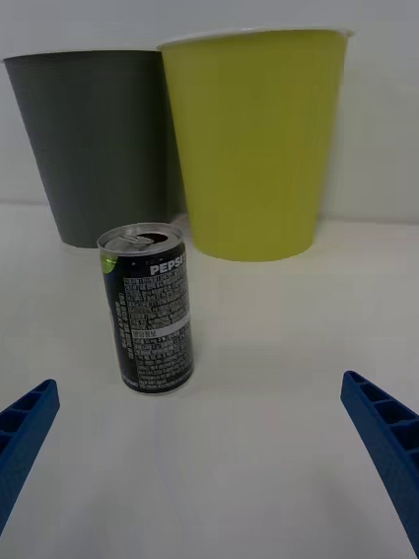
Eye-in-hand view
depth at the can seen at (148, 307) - 22.5cm
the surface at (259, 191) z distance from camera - 40.7cm
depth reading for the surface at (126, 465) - 20.9cm
